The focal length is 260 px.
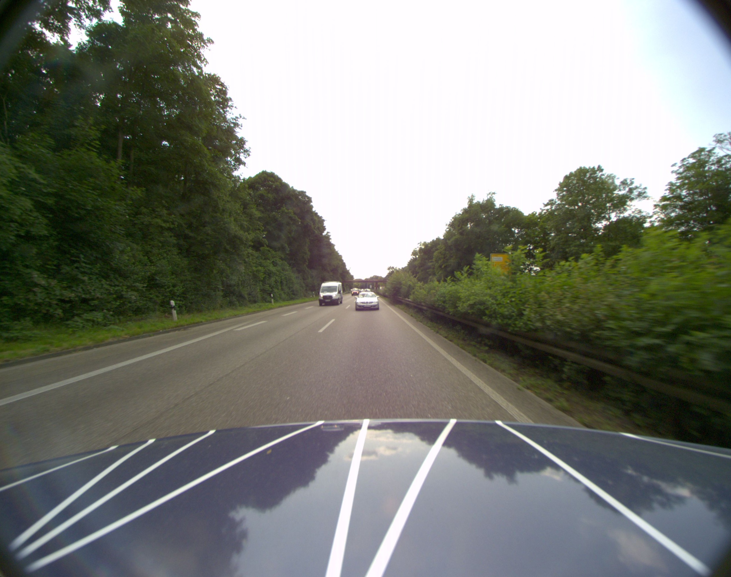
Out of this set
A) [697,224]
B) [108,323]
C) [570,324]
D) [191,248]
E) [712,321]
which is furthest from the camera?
[697,224]

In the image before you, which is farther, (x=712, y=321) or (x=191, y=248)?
(x=191, y=248)

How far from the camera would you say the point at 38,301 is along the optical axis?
841 centimetres

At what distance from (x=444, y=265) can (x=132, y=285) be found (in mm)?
51253

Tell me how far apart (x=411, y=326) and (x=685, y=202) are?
43.0 m

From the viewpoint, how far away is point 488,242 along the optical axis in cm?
3985

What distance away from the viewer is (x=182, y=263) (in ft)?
52.3

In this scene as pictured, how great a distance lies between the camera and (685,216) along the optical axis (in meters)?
30.2

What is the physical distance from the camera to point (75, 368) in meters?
6.17

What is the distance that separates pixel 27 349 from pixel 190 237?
10823 mm

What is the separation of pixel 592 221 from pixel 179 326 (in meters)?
42.6

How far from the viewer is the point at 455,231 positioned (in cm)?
4396

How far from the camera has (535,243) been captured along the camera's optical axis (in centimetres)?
3458

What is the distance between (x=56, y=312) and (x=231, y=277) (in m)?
13.0

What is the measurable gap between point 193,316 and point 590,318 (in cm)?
1848

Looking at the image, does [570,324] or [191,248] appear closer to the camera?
[570,324]

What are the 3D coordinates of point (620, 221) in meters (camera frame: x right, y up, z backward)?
(26.65, 7.34, -26.93)

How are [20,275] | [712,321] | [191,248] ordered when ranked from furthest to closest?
1. [191,248]
2. [20,275]
3. [712,321]

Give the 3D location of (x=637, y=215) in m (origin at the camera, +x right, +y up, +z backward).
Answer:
(29.48, 8.25, -27.97)

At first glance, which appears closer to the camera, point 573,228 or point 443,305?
point 443,305

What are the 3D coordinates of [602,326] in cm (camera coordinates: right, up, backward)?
(292, -44, -318)

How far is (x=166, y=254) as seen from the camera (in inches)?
596

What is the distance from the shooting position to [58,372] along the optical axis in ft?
19.0
